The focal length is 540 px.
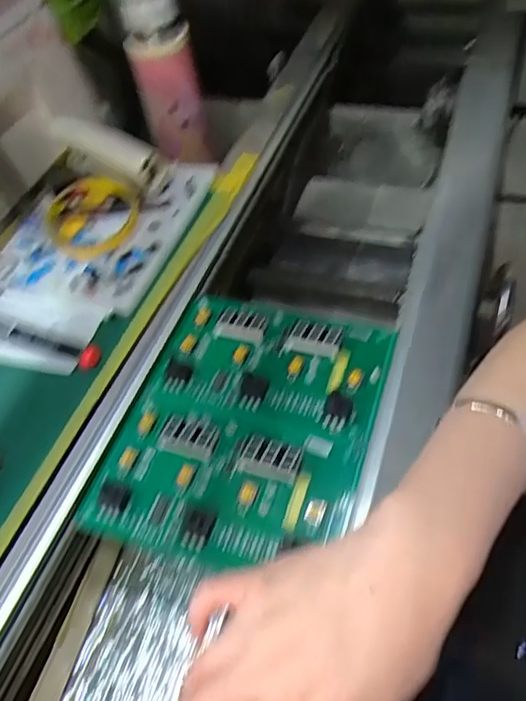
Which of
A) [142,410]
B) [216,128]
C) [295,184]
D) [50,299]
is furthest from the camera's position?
[216,128]

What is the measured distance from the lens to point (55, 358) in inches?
16.38

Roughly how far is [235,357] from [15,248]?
0.239m

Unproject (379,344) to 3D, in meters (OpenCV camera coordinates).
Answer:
(0.087, -0.005, 0.405)

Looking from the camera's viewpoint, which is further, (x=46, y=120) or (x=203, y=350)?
(x=46, y=120)

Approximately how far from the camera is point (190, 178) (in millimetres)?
518

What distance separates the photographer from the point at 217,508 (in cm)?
33.8

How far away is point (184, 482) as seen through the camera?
0.352 metres

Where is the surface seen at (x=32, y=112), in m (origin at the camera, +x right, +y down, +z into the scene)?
(-0.246, -0.253, 0.577)

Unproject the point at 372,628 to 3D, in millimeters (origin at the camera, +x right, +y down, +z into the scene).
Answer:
(43, 111, 215)

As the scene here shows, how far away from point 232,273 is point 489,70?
1.125ft

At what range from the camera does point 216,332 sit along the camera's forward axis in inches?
16.53

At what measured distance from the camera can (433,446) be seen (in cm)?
27.1

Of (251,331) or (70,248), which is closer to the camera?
(251,331)

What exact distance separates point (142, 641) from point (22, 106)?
1.726ft

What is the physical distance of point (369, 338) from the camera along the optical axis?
1.347 ft

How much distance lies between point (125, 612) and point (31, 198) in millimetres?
372

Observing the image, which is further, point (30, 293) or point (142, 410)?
point (30, 293)

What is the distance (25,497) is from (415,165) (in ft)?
1.999

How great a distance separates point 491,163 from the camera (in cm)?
66.8

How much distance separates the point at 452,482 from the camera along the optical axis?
0.835ft

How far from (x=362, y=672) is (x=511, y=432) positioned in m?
0.135

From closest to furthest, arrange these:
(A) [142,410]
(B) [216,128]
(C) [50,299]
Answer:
(A) [142,410] → (C) [50,299] → (B) [216,128]
